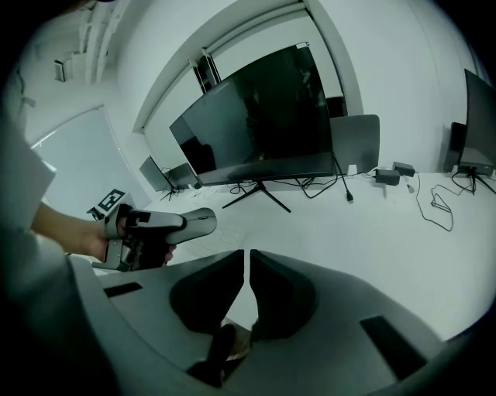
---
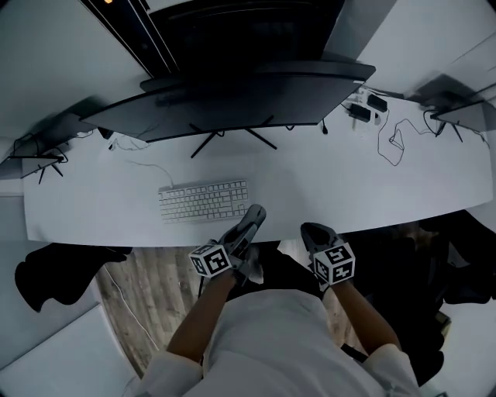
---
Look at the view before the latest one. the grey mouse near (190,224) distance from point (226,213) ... 12.8 in
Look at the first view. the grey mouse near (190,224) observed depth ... 7.2 in
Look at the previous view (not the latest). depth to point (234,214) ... 19.0 in
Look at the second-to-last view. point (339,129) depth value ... 12.7 in
